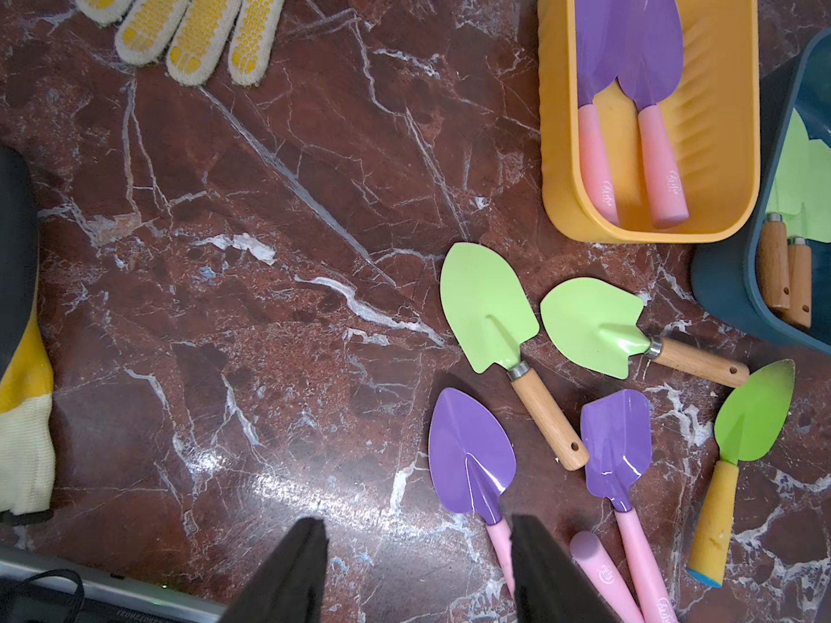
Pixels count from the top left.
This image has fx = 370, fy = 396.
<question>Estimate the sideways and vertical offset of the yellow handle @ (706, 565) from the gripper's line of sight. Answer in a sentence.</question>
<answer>In the plane perpendicular to the gripper's axis, the tool must move to align with the yellow handle @ (706, 565) by 24.8 cm right and 22.4 cm down.</answer>
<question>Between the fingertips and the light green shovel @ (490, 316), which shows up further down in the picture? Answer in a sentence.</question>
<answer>The fingertips are further down in the picture.</answer>
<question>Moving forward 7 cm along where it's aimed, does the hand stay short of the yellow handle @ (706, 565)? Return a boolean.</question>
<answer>True</answer>
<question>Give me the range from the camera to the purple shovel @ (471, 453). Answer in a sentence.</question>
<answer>The purple shovel @ (471, 453) appears at a camera distance of 30.1 cm.</answer>
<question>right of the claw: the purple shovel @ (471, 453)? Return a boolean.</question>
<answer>True</answer>
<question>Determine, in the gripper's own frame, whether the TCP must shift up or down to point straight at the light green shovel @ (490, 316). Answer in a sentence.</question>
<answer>In gripper coordinates, the vertical direction toward the light green shovel @ (490, 316) is down.</answer>
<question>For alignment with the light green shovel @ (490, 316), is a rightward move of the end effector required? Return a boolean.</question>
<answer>True</answer>
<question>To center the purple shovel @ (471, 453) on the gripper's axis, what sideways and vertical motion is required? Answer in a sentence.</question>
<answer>The alignment correction needed for the purple shovel @ (471, 453) in the gripper's frame is 4.5 cm right and 13.5 cm down.</answer>
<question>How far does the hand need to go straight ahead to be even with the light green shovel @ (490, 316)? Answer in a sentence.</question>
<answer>For the fingertips to be even with the light green shovel @ (490, 316), the arm must advance 21.7 cm.</answer>
